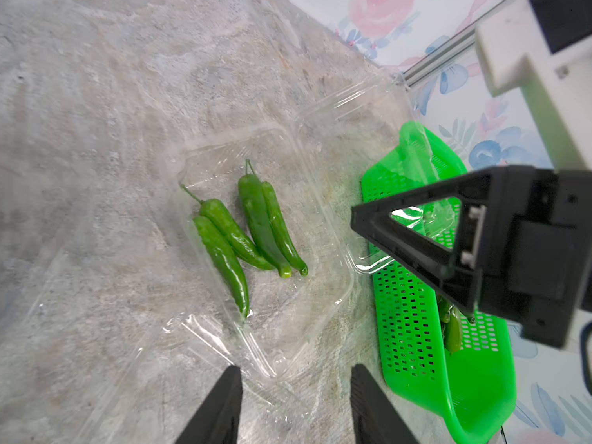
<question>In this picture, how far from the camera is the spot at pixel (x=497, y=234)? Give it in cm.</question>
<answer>12.1 centimeters.</answer>
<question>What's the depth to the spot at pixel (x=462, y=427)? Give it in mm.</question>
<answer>About 279 millimeters.</answer>
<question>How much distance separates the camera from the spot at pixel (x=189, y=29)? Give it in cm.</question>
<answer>Approximately 27.5 centimeters.</answer>
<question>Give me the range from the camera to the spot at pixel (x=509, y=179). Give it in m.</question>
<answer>The depth is 0.117 meters.</answer>
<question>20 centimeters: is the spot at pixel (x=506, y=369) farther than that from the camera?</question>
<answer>yes</answer>
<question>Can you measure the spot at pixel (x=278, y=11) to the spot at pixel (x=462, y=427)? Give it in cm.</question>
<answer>Roughly 54.5 centimeters in a straight line.</answer>
